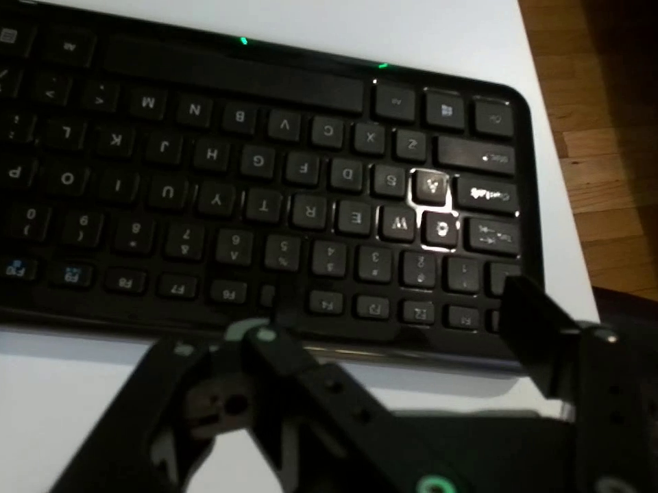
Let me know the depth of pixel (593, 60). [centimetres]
Somewhere near 120.4 centimetres.
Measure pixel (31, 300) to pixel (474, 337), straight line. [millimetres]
Somewhere around 169 millimetres.
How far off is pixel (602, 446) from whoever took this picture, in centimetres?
That's 7.9 centimetres.
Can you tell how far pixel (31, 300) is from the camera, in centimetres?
About 17.7 centimetres.
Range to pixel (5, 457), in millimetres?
Depth: 180 millimetres.
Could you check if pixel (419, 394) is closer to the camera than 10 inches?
yes
